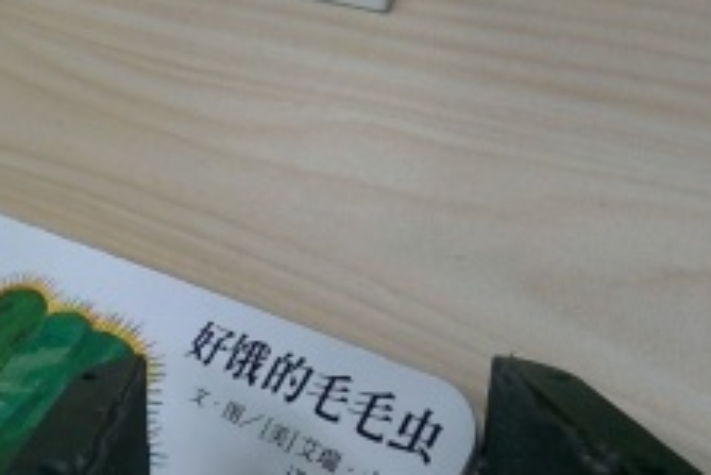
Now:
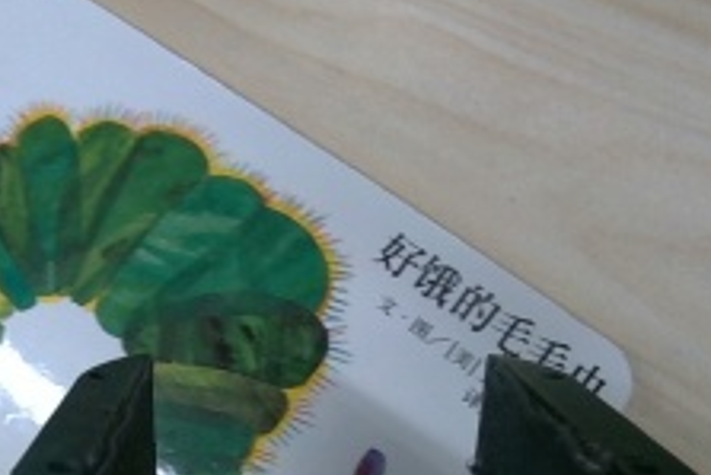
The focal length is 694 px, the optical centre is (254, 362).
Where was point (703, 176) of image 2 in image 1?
[637, 215]
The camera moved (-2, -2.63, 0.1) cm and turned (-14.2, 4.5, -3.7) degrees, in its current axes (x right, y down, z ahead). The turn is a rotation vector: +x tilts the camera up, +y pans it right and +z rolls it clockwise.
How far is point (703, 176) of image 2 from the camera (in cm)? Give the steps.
In image 1: (637, 215)
Lens distortion: small
Corrected for the turn = (637, 215) rotated by (14.2, -4.5, 3.7) degrees = (611, 57)
Parallax in y = 57 - 176 = -119 px
Pixels from centre = 57 - 362 = -305 px
Depth = (focal length * move down - pixels from centre * move ahead) / parallax = (694 * (-2.63) - (-305) * 0.1) / (-119) = (-1825.22 - (-30.5)) / (-119) = -1794.72 / (-119) = 15.1 cm
